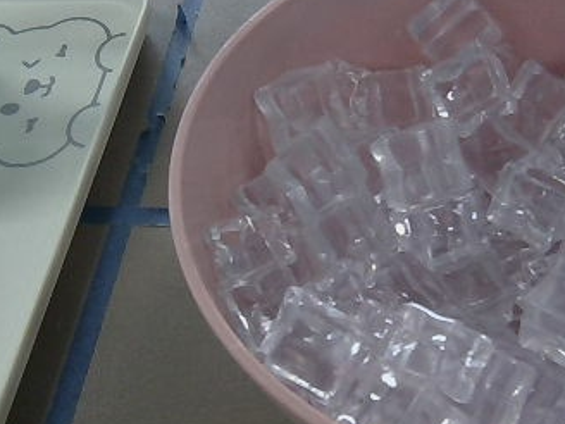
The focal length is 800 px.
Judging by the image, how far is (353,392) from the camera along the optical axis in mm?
198

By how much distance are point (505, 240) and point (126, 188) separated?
0.575ft

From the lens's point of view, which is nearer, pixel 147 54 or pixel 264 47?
pixel 264 47

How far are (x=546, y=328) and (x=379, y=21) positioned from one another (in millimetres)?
125

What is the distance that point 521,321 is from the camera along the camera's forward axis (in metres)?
0.227

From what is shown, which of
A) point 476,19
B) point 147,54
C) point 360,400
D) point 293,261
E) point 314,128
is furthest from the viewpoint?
point 147,54

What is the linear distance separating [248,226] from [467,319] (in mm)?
70

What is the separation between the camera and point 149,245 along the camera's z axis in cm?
33.3

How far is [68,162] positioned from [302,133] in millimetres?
147

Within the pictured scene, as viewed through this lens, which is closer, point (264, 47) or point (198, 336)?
point (264, 47)

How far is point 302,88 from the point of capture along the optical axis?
271 mm

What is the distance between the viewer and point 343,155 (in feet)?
0.849

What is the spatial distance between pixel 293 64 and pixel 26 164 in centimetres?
15.4

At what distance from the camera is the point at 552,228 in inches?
9.56

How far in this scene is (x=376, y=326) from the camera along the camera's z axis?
0.689ft

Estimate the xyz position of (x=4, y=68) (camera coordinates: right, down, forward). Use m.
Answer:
(-0.139, -0.072, 0.414)

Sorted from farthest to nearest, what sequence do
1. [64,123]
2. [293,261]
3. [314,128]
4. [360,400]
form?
[64,123] → [314,128] → [293,261] → [360,400]

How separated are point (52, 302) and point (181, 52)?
0.149m

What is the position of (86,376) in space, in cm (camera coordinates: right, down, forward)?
(-7.2, 6.1, 29.8)

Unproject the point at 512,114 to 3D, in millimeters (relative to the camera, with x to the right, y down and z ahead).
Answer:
(79, -33, 274)

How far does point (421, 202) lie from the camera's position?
9.99 inches

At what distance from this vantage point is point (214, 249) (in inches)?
8.82
